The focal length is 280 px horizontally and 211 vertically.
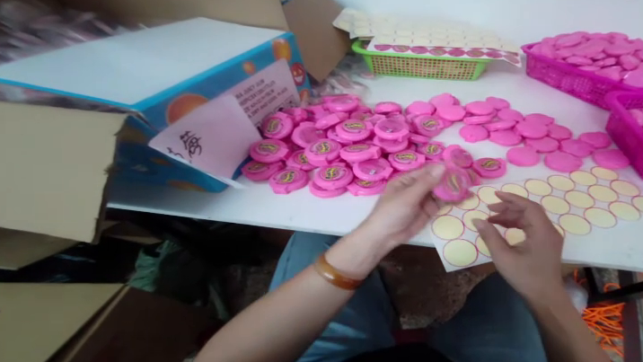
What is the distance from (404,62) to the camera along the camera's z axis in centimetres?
58.7

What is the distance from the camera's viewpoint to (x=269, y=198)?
424mm

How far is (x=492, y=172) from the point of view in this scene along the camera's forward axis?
0.368 m

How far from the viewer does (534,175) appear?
0.360 metres

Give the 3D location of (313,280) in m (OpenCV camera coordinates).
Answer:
(-0.003, 0.098, 0.231)

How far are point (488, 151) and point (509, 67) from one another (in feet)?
1.435

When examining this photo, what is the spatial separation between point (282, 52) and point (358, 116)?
168 millimetres

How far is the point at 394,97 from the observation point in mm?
585

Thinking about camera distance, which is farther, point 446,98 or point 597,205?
point 446,98

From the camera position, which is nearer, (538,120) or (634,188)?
(634,188)

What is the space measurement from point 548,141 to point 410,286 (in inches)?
31.28

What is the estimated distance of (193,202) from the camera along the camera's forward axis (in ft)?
1.463

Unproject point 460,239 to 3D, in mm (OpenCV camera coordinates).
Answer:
(166, 97, 318)

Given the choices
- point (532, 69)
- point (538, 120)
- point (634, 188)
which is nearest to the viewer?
point (634, 188)

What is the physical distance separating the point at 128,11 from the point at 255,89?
1.031 ft

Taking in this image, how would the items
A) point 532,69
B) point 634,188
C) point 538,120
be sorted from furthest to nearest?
point 532,69
point 538,120
point 634,188

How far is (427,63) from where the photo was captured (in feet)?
1.851

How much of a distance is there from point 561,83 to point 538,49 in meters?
0.114

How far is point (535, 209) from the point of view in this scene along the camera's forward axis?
10.08 inches

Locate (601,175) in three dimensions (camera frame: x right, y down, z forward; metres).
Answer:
(0.425, -0.008, 0.328)

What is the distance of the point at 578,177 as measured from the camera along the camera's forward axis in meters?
0.336

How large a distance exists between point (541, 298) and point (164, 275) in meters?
1.046

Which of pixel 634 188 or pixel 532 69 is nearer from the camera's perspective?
pixel 634 188
